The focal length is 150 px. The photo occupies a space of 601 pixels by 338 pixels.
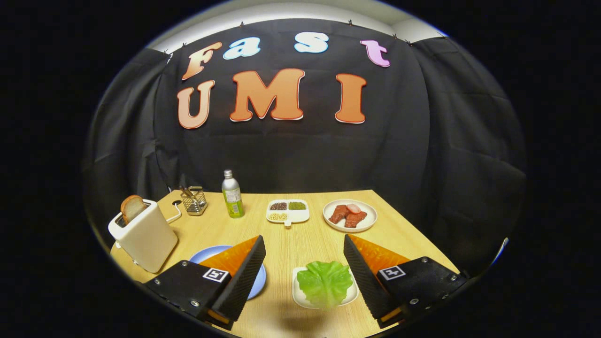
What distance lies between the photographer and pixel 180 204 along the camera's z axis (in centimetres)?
53.0

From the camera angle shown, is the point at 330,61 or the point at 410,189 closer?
the point at 330,61

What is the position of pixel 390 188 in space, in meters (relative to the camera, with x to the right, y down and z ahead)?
(0.511, 0.086, 0.810)

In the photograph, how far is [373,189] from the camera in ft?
2.704

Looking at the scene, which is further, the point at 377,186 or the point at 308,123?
the point at 377,186

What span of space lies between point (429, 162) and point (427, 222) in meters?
0.422

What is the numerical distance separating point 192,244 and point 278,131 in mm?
645

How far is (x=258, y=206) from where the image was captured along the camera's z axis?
61.2 cm

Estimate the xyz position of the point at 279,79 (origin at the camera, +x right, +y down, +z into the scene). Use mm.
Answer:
(-116, -519, 587)

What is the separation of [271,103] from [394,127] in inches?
25.47

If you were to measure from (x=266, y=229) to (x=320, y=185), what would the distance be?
1.384 ft

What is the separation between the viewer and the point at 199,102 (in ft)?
2.011

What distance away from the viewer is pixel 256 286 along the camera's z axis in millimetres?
235

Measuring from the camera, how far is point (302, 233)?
0.459 metres

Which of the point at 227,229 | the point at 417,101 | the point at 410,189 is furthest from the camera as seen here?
the point at 410,189

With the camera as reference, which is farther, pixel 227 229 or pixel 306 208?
pixel 306 208

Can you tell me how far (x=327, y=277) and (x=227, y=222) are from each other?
15.58 inches

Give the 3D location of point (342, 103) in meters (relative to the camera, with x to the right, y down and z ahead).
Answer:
(0.186, -0.397, 0.646)

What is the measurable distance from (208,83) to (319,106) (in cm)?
63.7

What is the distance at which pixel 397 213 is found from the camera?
21.40 inches

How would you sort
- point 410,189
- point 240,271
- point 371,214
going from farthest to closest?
point 410,189
point 371,214
point 240,271

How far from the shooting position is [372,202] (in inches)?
25.87

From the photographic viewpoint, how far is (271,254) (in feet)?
1.169
